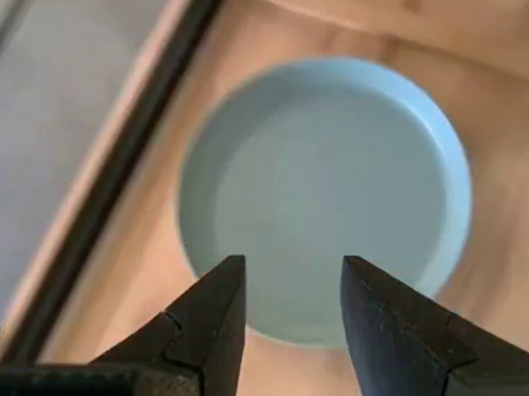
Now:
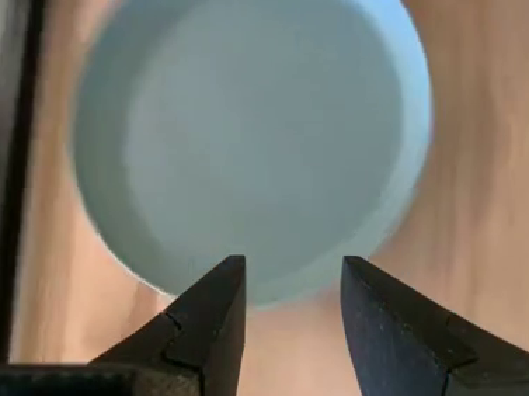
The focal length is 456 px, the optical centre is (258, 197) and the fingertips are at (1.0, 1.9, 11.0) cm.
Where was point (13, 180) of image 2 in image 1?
[117, 187]
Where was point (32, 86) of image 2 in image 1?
[158, 119]
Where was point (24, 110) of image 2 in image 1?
[144, 137]
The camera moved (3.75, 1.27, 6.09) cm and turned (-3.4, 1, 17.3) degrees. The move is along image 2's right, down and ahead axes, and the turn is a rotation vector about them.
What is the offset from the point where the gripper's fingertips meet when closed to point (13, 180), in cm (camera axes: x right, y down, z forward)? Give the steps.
Same point in image 1: (117, 187)
Lens distortion: small
With the camera's turn undone = (117, 187) rotated by (3.4, -1, -17.3) degrees = (108, 204)
Shift in x = 108 − 13 = 95 px
Pixels from centre = 108 − 258 = -150 px
Depth = (focal length × move right − pixels from centre × move ahead) / shift = (456 × 3.75 − (-150) × 6.09) / 95 = (1710 − (-913.5)) / 95 = 2623.5 / 95 = 27.6 cm
Right of the camera ≈ -15.0 cm
Down from the camera ≈ -1.0 cm
Offset = (right, down, depth) − fingertips = (-15.0, -1.0, 27.6) − (1.0, 1.9, 11.0) = (-16.0, -2.9, 16.6) cm
Between the fingers? no
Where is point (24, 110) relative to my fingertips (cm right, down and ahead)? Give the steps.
Same point in image 1: (144, 137)
Lens distortion: small
With the camera's turn undone = (144, 137) rotated by (3.4, -1, -17.3) degrees = (118, 148)
Shift in x = 118 − 24 = 94 px
Pixels from centre = 118 − 258 = -140 px
Depth = (focal length × move right − pixels from centre × move ahead) / shift = (456 × 3.75 − (-140) × 6.09) / 94 = (1710 − (-852.6)) / 94 = 2562.6 / 94 = 27.3 cm
Right of the camera ≈ -14.2 cm
Down from the camera ≈ -5.3 cm
Offset = (right, down, depth) − fingertips = (-14.2, -5.3, 27.3) − (1.0, 1.9, 11.0) = (-15.2, -7.2, 16.3) cm
Between the fingers? no
